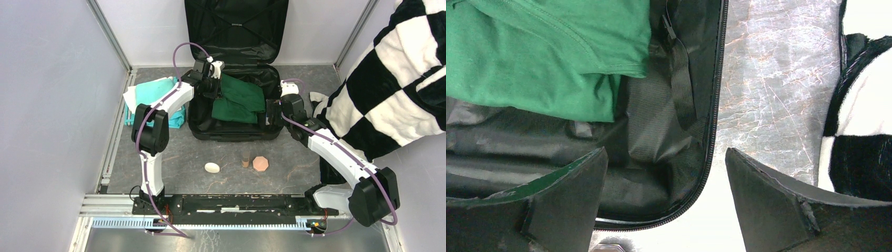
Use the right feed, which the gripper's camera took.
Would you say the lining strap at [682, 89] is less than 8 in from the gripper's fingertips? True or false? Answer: True
